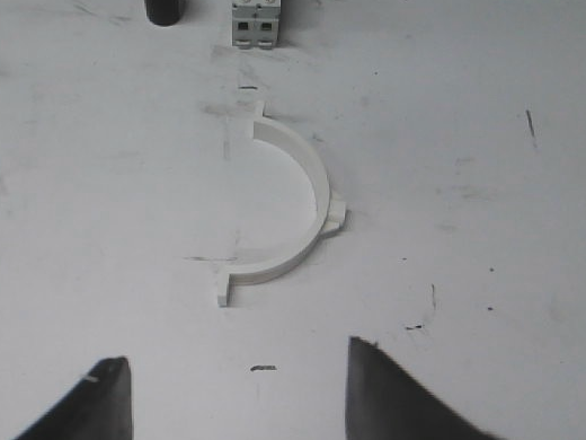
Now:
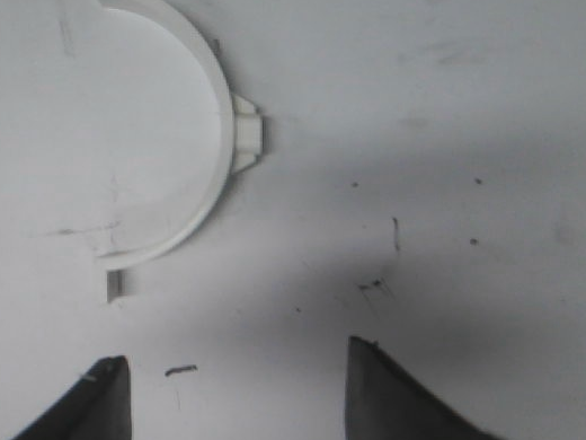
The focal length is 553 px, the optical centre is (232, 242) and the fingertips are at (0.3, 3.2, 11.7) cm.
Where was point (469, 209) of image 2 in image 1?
[486, 287]
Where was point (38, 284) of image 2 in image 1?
[171, 290]
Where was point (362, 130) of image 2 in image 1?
[410, 226]
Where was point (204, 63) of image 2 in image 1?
[311, 174]
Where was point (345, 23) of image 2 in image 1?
[403, 166]
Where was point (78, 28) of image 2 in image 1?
[234, 147]
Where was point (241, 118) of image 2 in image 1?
[334, 200]
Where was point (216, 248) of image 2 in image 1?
[303, 285]
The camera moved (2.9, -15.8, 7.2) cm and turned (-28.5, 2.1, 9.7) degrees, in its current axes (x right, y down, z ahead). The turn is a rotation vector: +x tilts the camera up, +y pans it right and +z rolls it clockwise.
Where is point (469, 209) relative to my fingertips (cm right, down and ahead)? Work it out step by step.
Same point in image 1: (486, 287)
Lens distortion: small
Without the rotation = (486, 287) rotated by (28.5, -2.1, -9.7) degrees = (467, -48)
Shift in y = -48 − 209 = -257 px
Pixels from centre = -48 − 242 = -290 px
Depth = (focal length × move down − pixels from centre × move ahead) ÷ shift = (553 × (-15.8) − (-290) × 7.2) ÷ (-257) = (-8737.4 − (-2088)) ÷ (-257) = -6649.4 ÷ (-257) = 25.9 cm
Right of the camera = (x − centre x) × depth ÷ focal length = (469 − 232) × 25.9 ÷ 553 = 11.1 cm
Down from the camera = (y − centre y) × depth ÷ focal length = (209 − 242) × 25.9 ÷ 553 = -1.5 cm
From the fingertips = (right, down, depth) − fingertips = (11.1, -1.5, 25.9) − (0.3, 3.2, 11.7) = (10.8, -4.7, 14.2) cm
Between the fingers? no
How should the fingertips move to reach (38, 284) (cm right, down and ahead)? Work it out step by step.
Same point in image 1: (171, 290)
Lens distortion: small
Without the rotation = (171, 290) rotated by (28.5, -2.1, -9.7) degrees = (129, 15)
Shift in y = 15 − 284 = -269 px
Pixels from centre = 15 − 242 = -227 px
Depth = (focal length × move down − pixels from centre × move ahead) ÷ shift = (553 × (-15.8) − (-227) × 7.2) ÷ (-269) = (-8737.4 − (-1634.4)) ÷ (-269) = -7103 ÷ (-269) = 26.4 cm
Right of the camera = (x − centre x) × depth ÷ focal length = (38 − 232) × 26.4 ÷ 553 = -9.3 cm
Down from the camera = (y − centre y) × depth ÷ focal length = (284 − 242) × 26.4 ÷ 553 = 2.0 cm
From the fingertips = (right, down, depth) − fingertips = (-9.3, 2.0, 26.4) − (0.3, 3.2, 11.7) = (-9.6, -1.2, 14.7) cm
Between the fingers? no
